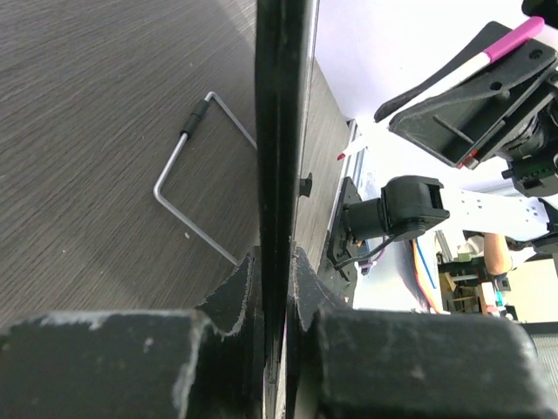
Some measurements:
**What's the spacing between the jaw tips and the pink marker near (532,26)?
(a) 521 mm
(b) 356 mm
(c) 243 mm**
(c)

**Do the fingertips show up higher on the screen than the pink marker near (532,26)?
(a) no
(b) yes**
(a)

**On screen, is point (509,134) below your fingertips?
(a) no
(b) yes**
(a)

